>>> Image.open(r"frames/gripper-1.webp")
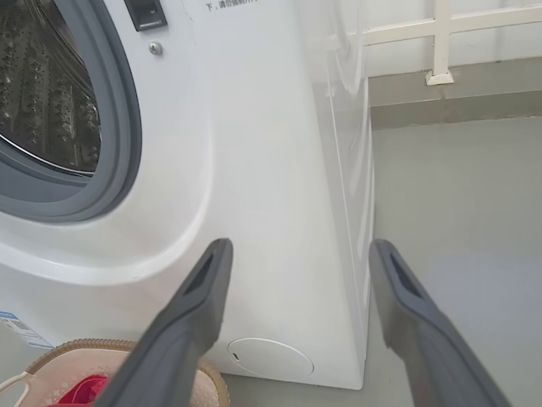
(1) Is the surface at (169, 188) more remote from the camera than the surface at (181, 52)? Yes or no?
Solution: yes
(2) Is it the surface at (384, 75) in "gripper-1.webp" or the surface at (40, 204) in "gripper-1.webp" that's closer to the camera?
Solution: the surface at (40, 204) in "gripper-1.webp"
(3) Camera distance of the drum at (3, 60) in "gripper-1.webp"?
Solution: 47.8 centimeters
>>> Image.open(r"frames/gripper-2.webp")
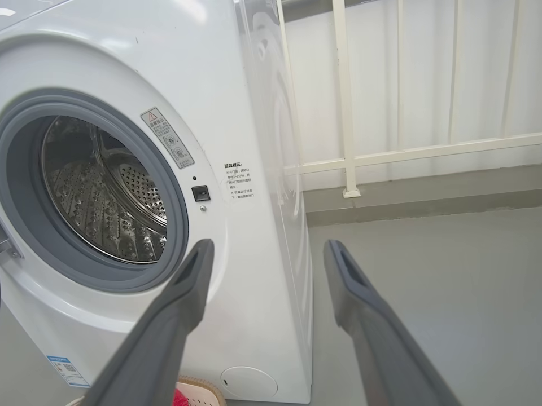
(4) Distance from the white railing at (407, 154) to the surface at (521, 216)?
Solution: 41.9 centimeters
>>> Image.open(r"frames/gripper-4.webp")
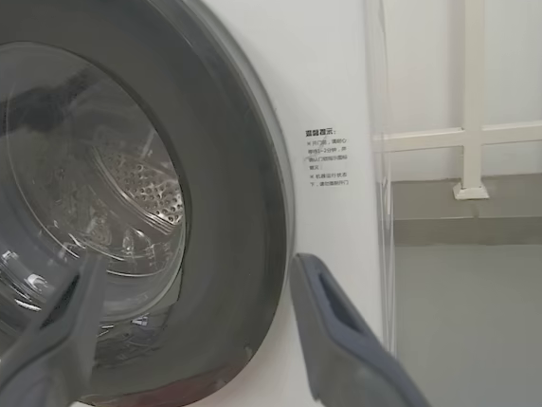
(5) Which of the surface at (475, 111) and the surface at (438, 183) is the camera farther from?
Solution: the surface at (438, 183)
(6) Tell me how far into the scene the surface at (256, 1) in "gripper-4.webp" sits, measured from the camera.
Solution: 30.7 centimeters
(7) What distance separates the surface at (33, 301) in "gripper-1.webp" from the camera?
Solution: 43.9 centimeters
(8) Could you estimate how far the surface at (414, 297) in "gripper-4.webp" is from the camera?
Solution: 94.3 centimeters
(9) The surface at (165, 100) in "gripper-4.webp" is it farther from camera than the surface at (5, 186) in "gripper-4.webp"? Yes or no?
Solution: no
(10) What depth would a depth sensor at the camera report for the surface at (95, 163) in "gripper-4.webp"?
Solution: 43.5 centimeters
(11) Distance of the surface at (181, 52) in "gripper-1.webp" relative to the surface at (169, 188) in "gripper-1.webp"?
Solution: 11.2 centimeters
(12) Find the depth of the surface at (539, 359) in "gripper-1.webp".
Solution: 38.2 centimeters
